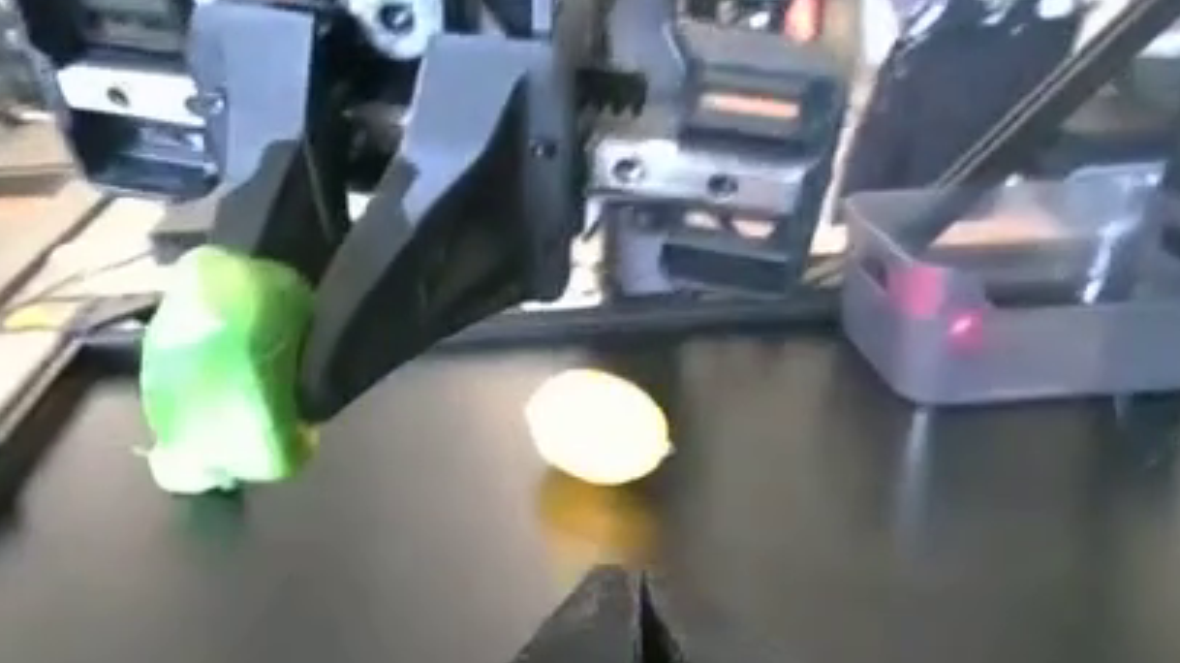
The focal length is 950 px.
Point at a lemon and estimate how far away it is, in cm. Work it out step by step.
Location: (594, 417)
Opposite edges: (530, 427), (667, 427)
Apparent span = 667 - 530 = 137 px
Physical span: about 6.5 cm
Distance from the camera = focal length * physical span / apparent span = 950 * 6.5 / 137 = 45.1 cm
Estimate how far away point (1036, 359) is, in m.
0.496
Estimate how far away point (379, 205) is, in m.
0.172
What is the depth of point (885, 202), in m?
0.585
